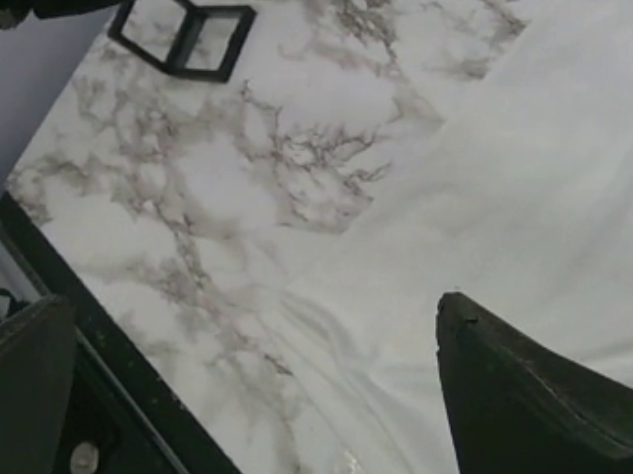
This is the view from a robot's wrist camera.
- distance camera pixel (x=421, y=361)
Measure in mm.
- 420mm
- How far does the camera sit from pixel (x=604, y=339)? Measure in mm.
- 370mm
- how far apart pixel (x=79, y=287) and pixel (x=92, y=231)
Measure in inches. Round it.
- 2in
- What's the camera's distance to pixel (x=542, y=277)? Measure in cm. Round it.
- 40cm
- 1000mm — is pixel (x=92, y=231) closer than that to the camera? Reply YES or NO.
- YES
